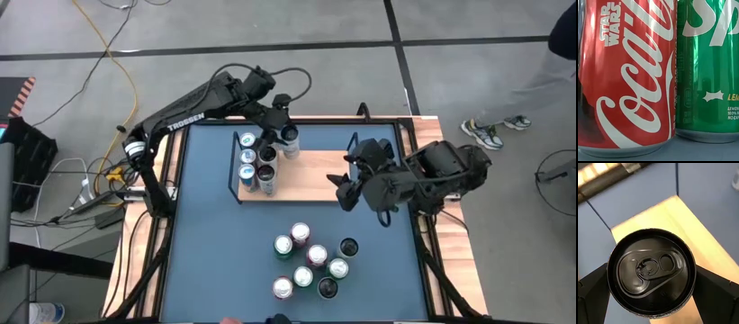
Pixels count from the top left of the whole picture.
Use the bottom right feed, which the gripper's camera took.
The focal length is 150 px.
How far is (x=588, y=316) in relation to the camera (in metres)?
0.060

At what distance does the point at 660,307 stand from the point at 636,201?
0.419 metres

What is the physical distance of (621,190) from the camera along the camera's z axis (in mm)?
495

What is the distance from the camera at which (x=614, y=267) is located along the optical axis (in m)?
0.096

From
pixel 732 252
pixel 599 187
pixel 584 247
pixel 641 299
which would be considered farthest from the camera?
pixel 599 187

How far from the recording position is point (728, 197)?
41.9 cm

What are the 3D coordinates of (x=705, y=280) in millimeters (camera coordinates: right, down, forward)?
(26, 21, 85)

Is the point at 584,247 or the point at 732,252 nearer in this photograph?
the point at 732,252

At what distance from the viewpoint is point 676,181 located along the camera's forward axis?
471 mm

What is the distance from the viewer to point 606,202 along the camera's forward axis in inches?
18.80

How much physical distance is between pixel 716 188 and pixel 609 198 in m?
0.336

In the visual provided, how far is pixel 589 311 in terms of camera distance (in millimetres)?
61

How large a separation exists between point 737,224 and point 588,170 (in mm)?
572

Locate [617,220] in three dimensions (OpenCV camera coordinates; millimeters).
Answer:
(-129, -72, 436)

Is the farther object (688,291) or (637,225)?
(637,225)

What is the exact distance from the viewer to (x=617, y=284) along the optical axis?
0.301 ft
